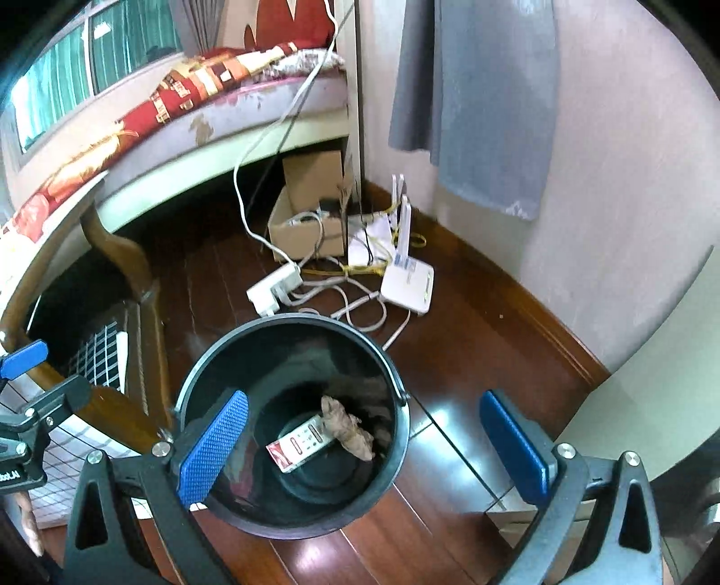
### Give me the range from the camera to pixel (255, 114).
538 mm.

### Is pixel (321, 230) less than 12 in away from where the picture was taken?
No.

